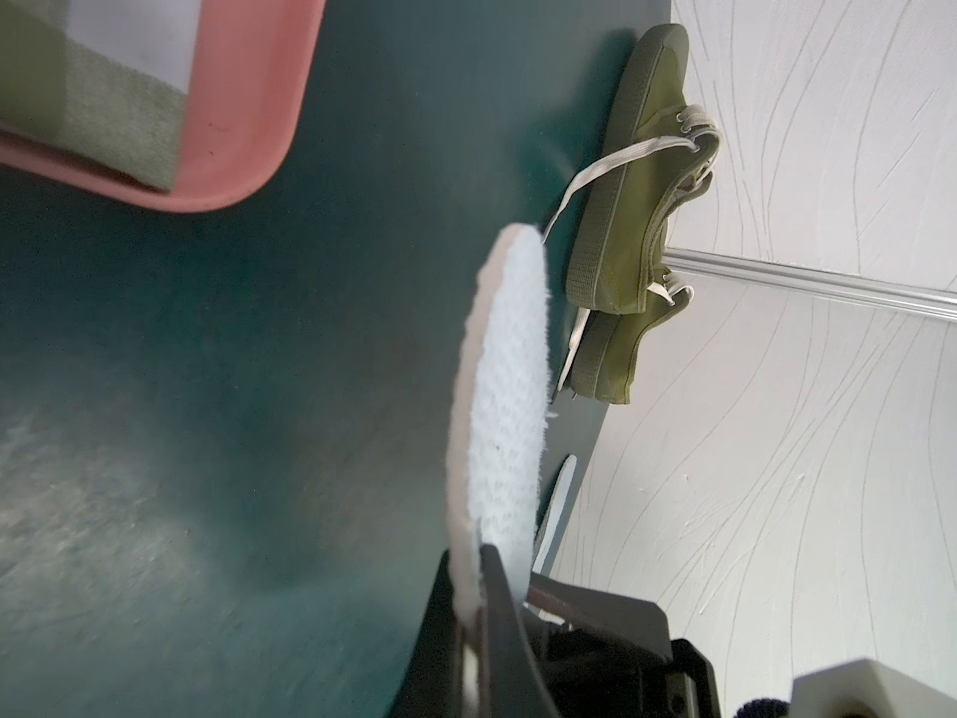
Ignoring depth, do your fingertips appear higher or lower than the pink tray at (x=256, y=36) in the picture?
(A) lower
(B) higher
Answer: A
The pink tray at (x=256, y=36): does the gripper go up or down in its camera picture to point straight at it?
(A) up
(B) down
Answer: A
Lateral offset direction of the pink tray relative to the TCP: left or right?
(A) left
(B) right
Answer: A
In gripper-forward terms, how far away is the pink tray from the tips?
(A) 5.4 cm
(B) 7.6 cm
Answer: B
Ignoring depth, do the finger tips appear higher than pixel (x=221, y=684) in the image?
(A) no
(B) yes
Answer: B
